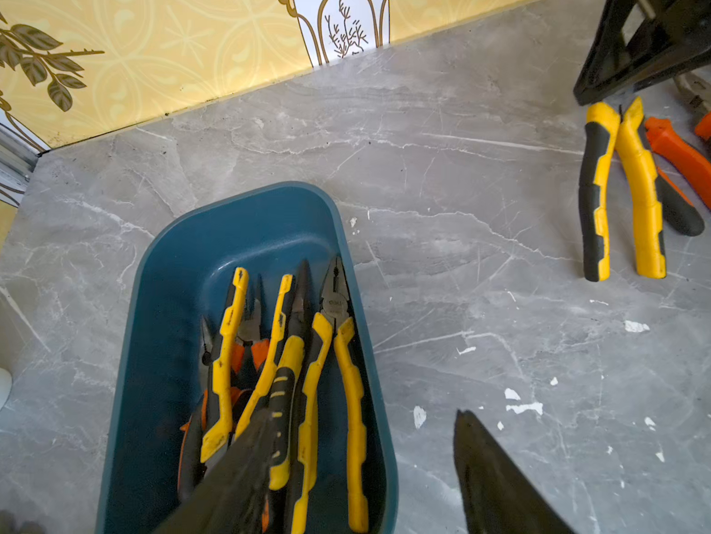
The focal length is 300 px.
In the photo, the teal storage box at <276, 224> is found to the left of the gripper.
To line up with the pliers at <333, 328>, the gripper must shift left.
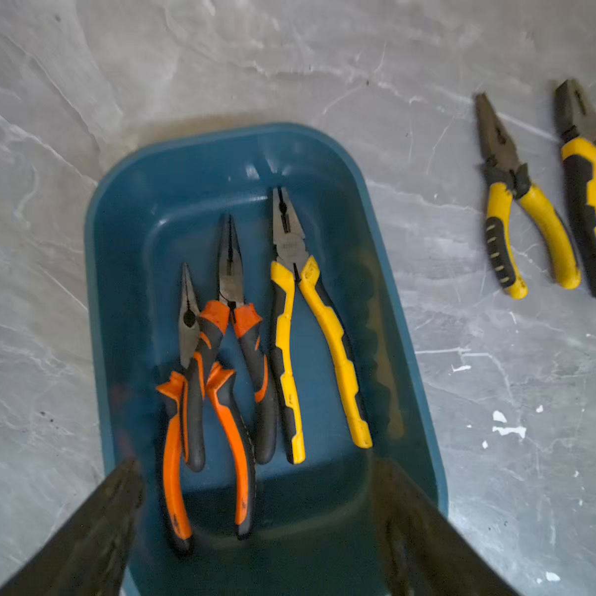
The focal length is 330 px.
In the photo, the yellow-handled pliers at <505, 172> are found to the right of the gripper.
